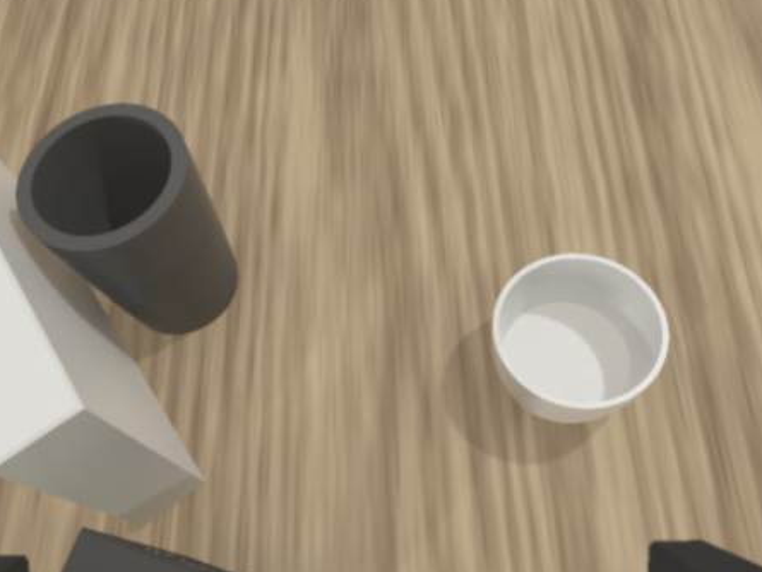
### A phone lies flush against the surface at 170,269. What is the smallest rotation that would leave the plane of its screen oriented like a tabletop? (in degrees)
87

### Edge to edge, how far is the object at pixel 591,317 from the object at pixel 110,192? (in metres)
0.086

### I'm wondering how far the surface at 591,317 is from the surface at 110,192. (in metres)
0.157

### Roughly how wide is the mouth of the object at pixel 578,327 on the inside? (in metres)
0.044

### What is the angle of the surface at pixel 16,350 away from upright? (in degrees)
90

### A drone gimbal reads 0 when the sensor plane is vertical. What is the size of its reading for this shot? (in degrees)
62

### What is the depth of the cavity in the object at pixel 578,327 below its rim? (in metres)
0.024

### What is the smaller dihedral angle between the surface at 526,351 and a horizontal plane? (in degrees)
0

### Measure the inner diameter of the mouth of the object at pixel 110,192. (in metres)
0.040

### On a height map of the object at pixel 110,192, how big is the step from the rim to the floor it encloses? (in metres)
0.059

